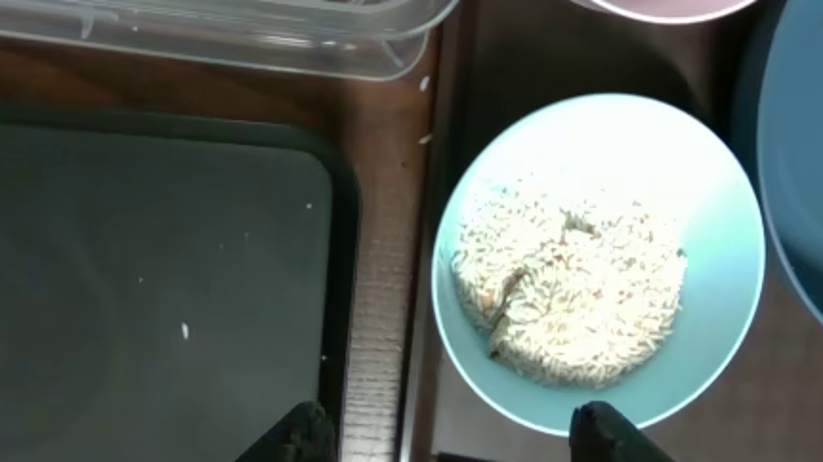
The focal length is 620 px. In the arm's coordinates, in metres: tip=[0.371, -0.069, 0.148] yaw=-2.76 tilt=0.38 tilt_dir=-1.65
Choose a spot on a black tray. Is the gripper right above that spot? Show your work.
Black tray: at (92, 260)
Spot straight below the gripper: (376, 254)
Error right in the image ≈ -0.106 m
Error up in the image ≈ -0.001 m
Image right, in the arm's axes = (cos(yaw), sin(yaw)) = (cos(-2.76), sin(-2.76)) = (-0.928, -0.372)
Image up, in the arm's axes = (-sin(yaw), cos(yaw)) = (0.372, -0.928)
Move = error right × image right + error up × image up = -0.106 × (-0.928, -0.372) + (-0.001) × (0.372, -0.928) = (0.098, 0.040) m
Target = tip + move = (0.371, -0.069) + (0.098, 0.040) = (0.469, -0.029) m
Length of the move = √(0.098² + 0.040²) = 0.106 m
Lined up (within 0.02 m)? 0.106 ≥ 0.02, so no
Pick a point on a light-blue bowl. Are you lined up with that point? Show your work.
Light-blue bowl: at (623, 140)
Spot straight below the gripper: (376, 254)
Error right in the image ≈ 0.088 m
Error up in the image ≈ 0.045 m
Image right, in the arm's axes = (cos(yaw), sin(yaw)) = (cos(-2.76), sin(-2.76)) = (-0.928, -0.372)
Image up, in the arm's axes = (-sin(yaw), cos(yaw)) = (0.372, -0.928)
Move = error right × image right + error up × image up = 0.088 × (-0.928, -0.372) + 0.045 × (0.372, -0.928) = (-0.065, -0.074) m
Target = tip + move = (0.371, -0.069) + (-0.065, -0.074) = (0.306, -0.143) m
Length of the move = √((-0.065)² + (-0.074)²) = 0.098 m
Lined up (within 0.02 m)? 0.098 ≥ 0.02, so no
